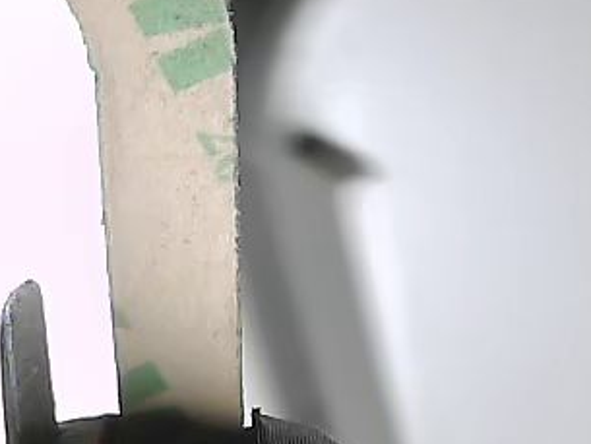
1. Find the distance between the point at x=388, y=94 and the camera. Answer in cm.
24.6 centimetres.
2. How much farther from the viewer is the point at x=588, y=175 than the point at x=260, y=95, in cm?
4.7 centimetres.
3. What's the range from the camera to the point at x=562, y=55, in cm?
26.7 centimetres.
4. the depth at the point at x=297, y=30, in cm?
23.3 centimetres.
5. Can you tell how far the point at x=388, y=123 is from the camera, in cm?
24.8 centimetres.
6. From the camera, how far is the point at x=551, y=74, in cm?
26.7 centimetres.
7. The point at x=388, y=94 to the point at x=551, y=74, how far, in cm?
4.1 centimetres.
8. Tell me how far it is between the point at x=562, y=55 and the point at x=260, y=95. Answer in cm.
7.0 centimetres.
